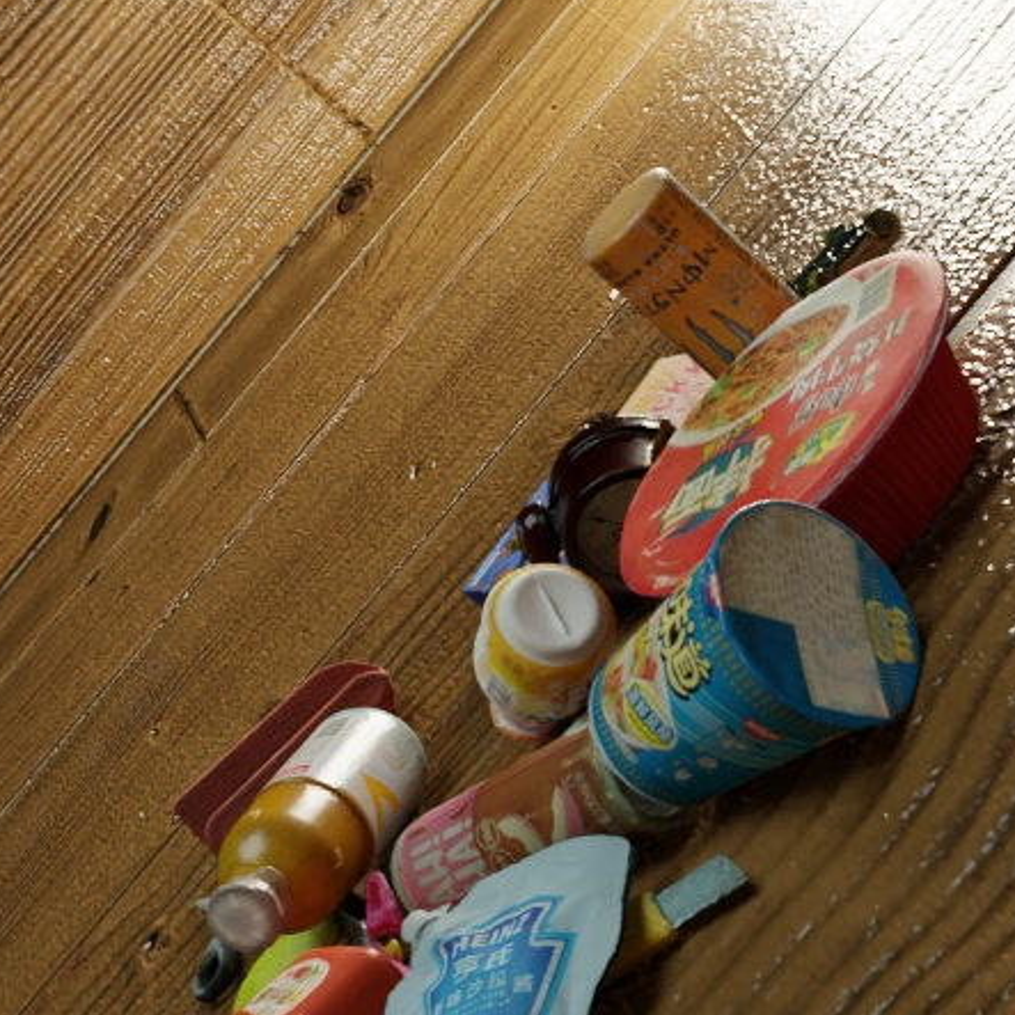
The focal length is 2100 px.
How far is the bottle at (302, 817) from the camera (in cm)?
105.8
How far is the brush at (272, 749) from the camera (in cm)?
122.5
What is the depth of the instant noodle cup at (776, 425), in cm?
92.1
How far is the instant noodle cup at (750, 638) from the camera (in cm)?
82.7
